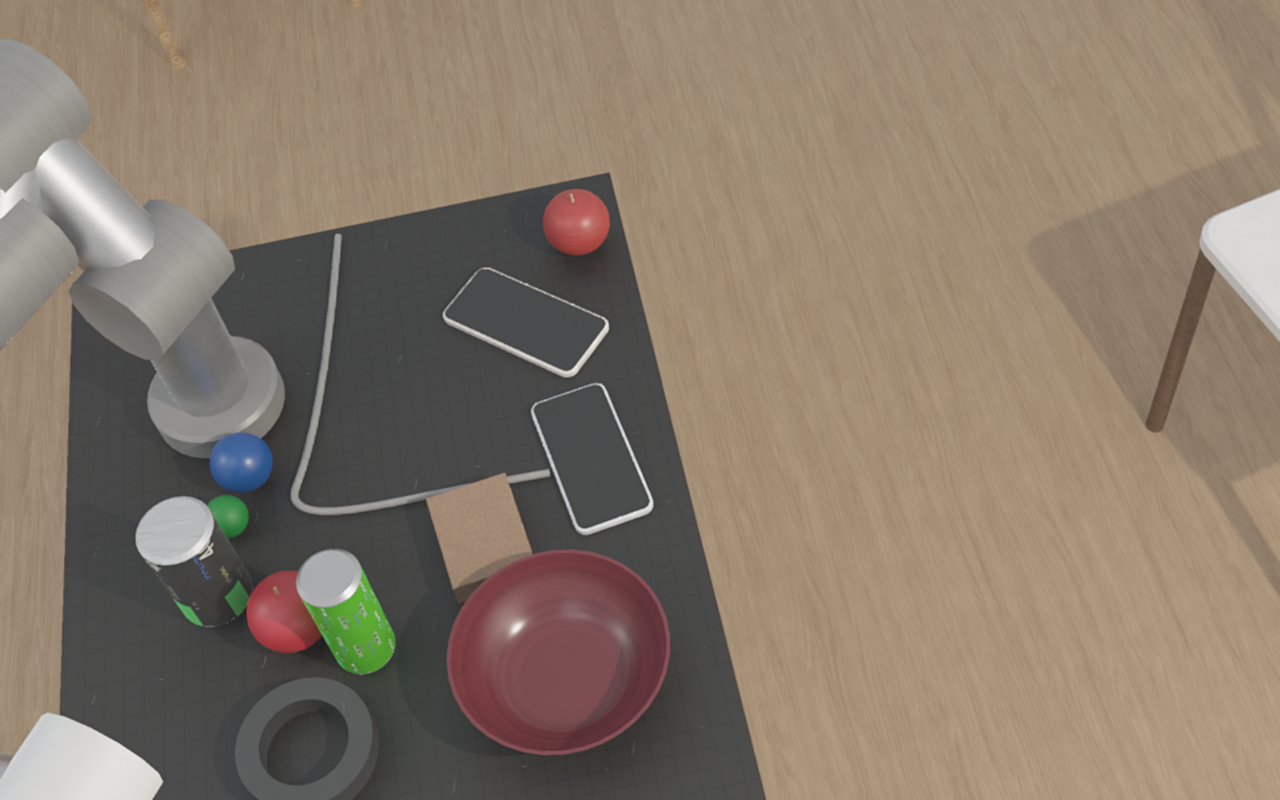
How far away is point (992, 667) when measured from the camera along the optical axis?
2237 millimetres

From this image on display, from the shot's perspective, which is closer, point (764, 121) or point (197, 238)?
point (197, 238)

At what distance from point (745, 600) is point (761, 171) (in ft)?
2.87

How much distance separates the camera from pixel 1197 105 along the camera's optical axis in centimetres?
282.6

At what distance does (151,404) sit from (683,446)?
3.762ft

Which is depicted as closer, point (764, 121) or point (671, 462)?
point (671, 462)

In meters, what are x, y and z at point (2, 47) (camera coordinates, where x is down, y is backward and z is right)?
(-0.286, -1.262, -0.518)

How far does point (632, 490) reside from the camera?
55.91 inches

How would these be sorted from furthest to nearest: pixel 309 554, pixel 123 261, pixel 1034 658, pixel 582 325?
pixel 1034 658 > pixel 582 325 > pixel 309 554 > pixel 123 261

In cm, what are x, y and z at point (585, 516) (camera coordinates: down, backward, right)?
(10.6, -140.9, -4.9)

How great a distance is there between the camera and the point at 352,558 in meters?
1.26

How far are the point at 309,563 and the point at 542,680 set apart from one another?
0.22 metres

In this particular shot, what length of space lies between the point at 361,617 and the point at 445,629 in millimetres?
110

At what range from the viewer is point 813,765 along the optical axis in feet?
7.14

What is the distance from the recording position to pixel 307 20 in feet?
10.45

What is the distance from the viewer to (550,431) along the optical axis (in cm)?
146.6

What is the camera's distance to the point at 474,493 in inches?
55.49
